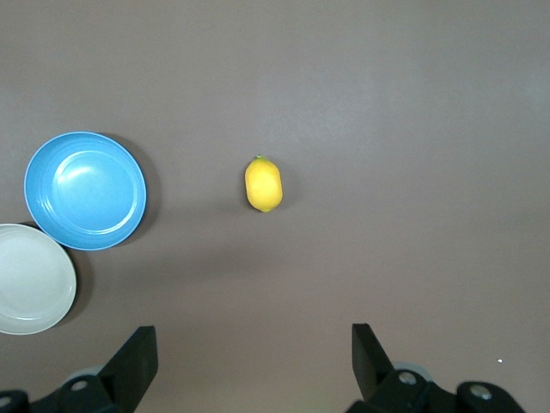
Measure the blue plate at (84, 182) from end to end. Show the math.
True size ≈ 19.4 cm
Edge pixels: (24, 191), (145, 191)
Size in pixels = 145 - 24 = 121 px
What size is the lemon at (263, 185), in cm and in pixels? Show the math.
True size ≈ 9.4 cm
Edge pixels: (259, 155), (267, 212)
Size in pixels = √((267 - 259)² + (212 - 155)²) = 58 px
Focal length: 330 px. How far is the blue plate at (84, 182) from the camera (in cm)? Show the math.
Distance = focal length × true size / size in pixels = 330 × 19.4 / 121 = 52.9 cm
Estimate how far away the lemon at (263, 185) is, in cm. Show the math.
Distance = focal length × true size / size in pixels = 330 × 9.4 / 58 = 53.5 cm
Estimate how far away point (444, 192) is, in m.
0.587
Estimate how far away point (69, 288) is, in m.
0.573
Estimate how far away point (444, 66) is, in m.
0.556
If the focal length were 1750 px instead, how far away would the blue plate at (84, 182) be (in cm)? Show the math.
Distance = focal length × true size / size in pixels = 1750 × 19.4 / 121 = 280.6 cm
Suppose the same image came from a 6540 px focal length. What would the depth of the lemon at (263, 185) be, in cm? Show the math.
Distance = focal length × true size / size in pixels = 6540 × 9.4 / 58 = 1059.9 cm
